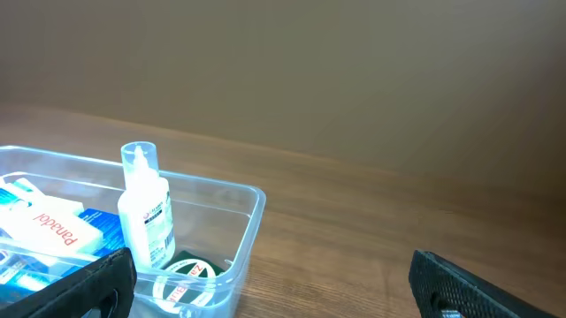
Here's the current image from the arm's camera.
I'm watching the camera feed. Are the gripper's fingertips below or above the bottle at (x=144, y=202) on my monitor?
Below

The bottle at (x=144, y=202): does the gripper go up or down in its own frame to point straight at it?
down

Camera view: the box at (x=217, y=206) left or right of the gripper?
left

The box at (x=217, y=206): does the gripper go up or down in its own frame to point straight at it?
down

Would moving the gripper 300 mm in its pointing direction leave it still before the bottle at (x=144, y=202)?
No

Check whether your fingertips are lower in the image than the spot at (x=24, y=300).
No

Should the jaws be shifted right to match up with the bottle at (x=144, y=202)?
No

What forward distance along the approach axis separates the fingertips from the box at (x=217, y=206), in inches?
8

